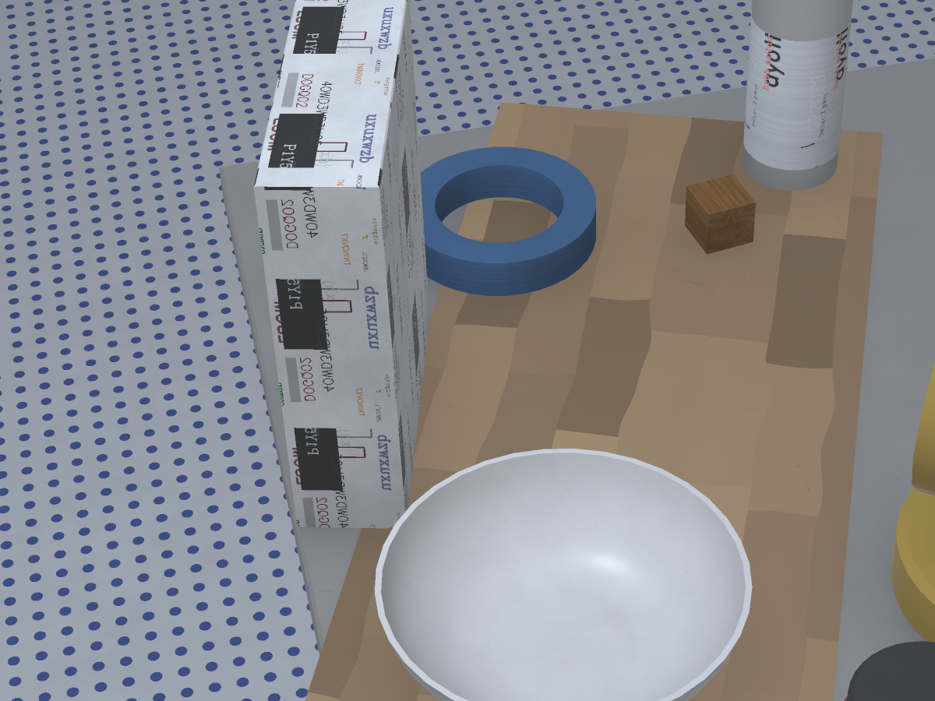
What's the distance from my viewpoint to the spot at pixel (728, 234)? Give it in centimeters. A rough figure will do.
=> 123 cm
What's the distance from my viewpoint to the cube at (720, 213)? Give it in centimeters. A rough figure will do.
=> 122 cm
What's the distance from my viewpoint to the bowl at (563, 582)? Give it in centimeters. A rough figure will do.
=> 104 cm
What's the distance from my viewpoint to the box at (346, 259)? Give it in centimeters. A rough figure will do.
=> 96 cm
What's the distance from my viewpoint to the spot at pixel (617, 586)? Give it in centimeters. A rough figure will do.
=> 103 cm
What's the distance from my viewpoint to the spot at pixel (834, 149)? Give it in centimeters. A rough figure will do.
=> 127 cm
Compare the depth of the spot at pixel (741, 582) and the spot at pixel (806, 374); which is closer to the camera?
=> The spot at pixel (741, 582)
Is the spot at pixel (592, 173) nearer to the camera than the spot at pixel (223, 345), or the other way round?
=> The spot at pixel (592, 173)
